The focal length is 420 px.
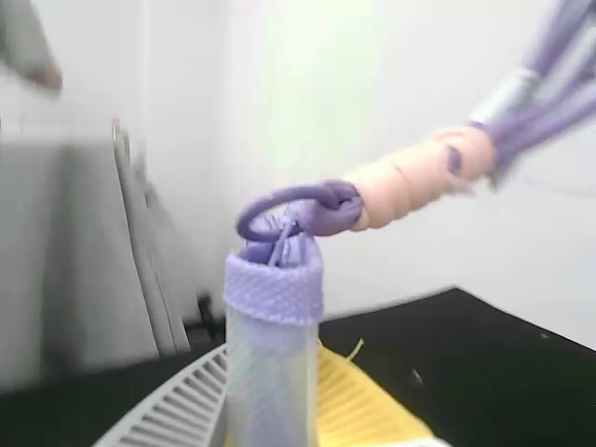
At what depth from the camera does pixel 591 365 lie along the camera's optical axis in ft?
1.772

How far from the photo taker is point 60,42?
6.125ft

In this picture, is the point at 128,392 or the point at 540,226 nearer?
the point at 128,392

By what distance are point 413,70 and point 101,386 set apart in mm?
888

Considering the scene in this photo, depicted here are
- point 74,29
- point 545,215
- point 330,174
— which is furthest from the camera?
point 74,29

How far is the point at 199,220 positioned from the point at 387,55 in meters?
1.530

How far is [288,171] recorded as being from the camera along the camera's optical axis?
5.215ft

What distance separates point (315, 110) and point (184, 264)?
1336 mm

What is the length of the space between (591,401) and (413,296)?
23.11 inches

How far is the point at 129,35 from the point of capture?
202.8cm

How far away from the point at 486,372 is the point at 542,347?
12.3cm

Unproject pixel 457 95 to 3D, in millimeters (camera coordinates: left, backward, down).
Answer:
(-351, -879, -257)

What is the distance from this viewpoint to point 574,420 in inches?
17.27

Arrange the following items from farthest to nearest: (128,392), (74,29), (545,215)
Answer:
(74,29) > (545,215) > (128,392)

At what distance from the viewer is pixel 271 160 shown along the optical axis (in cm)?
171.6

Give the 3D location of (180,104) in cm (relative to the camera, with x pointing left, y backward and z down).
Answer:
(54.6, -215.2, -58.2)

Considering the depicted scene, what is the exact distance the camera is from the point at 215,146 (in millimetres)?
2254

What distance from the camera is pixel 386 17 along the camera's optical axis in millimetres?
1046

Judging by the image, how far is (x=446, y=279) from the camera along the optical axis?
955 millimetres

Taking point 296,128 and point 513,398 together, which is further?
point 296,128

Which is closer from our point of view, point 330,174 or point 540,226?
point 540,226

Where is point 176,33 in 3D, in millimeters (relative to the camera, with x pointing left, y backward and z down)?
(539, -2056, -902)

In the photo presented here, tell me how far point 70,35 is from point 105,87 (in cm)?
25.2
